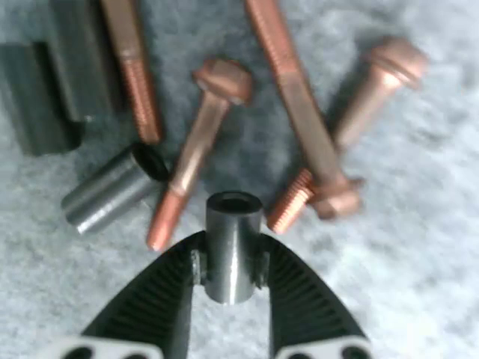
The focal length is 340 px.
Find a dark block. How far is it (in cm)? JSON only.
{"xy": [41, 98], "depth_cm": 10.2}
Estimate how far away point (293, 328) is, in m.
0.085
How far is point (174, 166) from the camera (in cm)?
11.8
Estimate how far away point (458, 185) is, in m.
0.122
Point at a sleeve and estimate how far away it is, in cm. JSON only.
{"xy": [233, 239], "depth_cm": 10.6}
